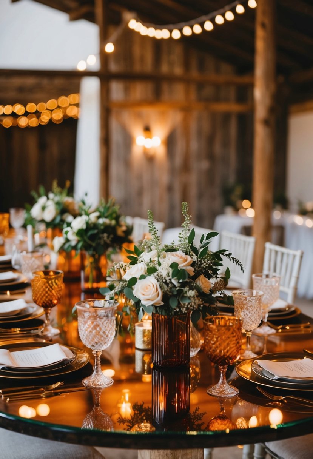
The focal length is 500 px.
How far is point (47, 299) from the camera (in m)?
1.57
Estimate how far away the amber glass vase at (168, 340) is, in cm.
129.4
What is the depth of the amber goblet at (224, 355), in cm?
119.2
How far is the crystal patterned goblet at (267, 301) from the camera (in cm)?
169.2
